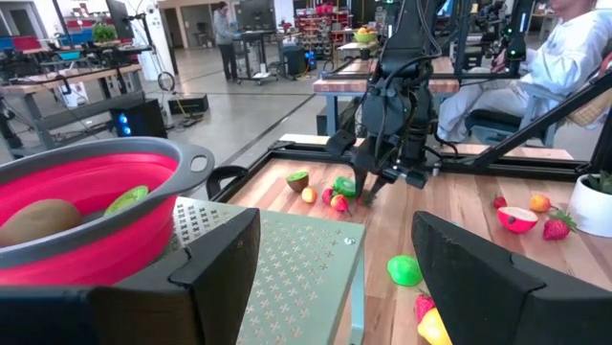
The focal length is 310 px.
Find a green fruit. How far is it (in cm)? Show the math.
Location: (403, 268)
Endpoints: (399, 256), (408, 285)
Apparent size = √((408 − 399)² + (285 − 256)²) = 30 px
True size ≈ 4.1 cm
Distance = focal length × true size / apparent size = 310 × 4.1 / 30 = 42.4 cm
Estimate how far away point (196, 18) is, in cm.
575.5
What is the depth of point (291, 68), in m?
5.863
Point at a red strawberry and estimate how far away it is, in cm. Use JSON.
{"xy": [424, 303], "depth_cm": 36.8}
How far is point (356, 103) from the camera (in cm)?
257.2
